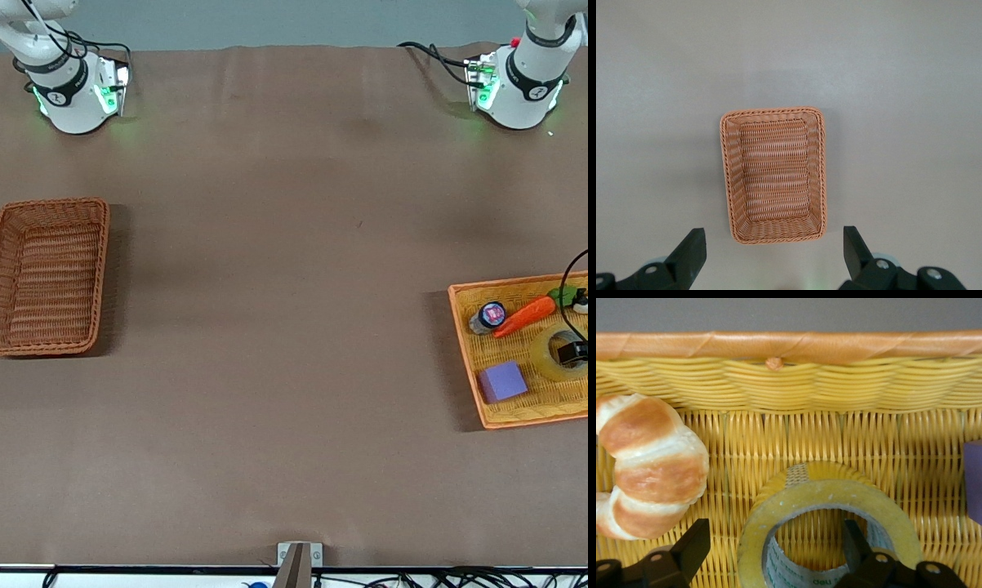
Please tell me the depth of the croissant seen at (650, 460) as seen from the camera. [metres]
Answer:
0.133 metres
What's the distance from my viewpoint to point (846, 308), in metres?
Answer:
0.167 metres
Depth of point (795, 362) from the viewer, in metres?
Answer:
0.120 metres
